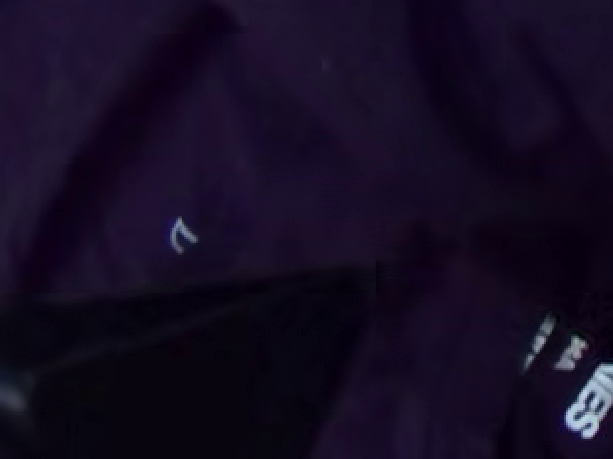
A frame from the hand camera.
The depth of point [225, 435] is 81 mm.
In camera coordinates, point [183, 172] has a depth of 208 mm.
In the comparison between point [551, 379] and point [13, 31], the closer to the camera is point [551, 379].
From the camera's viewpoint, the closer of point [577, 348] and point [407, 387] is point [577, 348].
